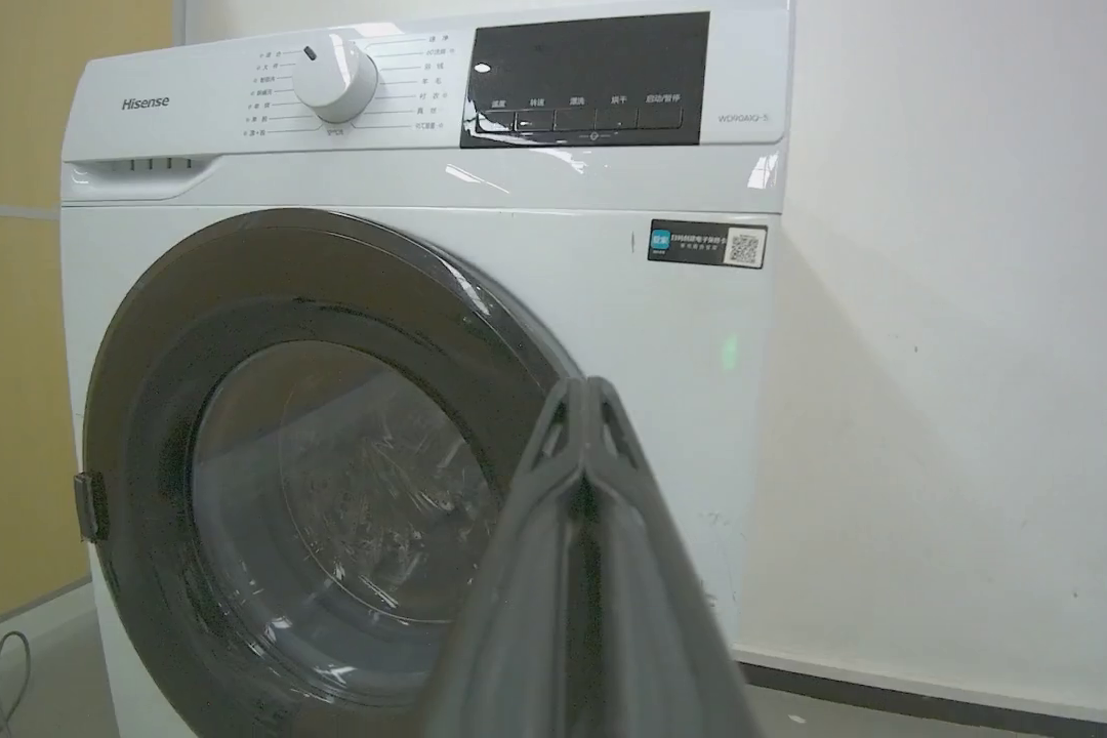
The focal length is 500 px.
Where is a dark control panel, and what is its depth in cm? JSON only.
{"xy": [582, 76], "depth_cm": 30.3}
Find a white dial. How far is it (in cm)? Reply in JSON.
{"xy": [334, 76], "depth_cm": 32.6}
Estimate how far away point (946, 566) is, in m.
0.750
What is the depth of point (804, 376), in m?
0.764
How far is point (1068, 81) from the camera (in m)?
0.633
